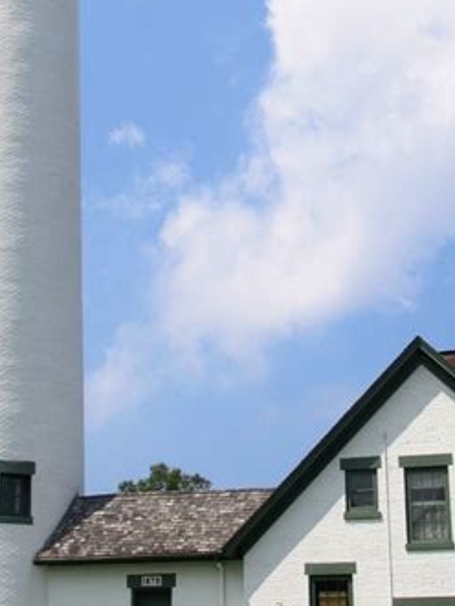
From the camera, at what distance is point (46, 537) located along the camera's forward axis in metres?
26.7

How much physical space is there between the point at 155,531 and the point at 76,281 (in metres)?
6.03

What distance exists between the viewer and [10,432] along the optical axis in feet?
85.9

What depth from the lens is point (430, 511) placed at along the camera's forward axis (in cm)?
2384

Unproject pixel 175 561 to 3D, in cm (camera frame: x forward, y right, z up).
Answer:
(2539, -107, -526)

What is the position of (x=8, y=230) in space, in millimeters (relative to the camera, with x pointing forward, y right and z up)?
(26898, -4876, 1613)

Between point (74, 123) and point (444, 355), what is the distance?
10316mm

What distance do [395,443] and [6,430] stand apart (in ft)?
27.1

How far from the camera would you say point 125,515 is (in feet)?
89.0

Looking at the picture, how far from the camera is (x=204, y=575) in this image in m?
25.3

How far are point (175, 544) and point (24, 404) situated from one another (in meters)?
4.40

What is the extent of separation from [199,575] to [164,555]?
822 mm

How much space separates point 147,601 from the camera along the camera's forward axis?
2571 centimetres

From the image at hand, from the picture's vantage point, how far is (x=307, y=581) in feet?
79.4

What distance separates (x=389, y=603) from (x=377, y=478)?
233 centimetres

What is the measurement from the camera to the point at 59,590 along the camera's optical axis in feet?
85.9

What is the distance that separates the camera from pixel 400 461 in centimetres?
2400

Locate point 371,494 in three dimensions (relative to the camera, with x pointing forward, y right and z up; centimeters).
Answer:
(2423, 284, -376)
